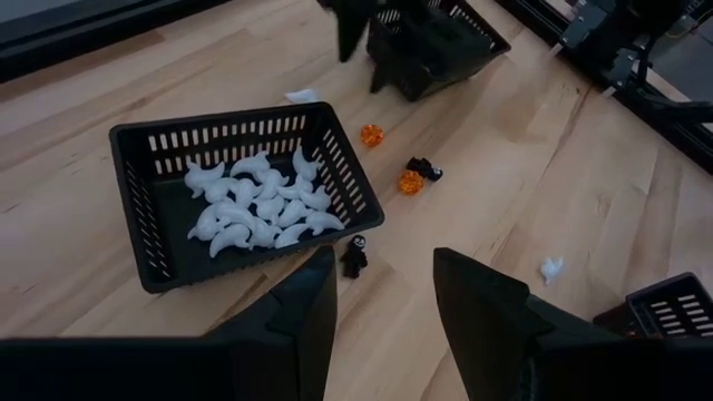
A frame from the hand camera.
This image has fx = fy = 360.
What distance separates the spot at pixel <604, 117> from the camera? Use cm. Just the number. 54.6
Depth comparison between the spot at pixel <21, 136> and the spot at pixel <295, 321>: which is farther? spot at pixel <21, 136>
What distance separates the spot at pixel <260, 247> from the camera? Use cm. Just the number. 27.0
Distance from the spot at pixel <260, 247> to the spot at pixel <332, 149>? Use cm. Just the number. 9.6
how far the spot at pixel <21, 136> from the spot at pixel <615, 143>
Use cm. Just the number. 67.2
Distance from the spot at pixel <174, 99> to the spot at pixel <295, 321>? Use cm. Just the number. 30.6
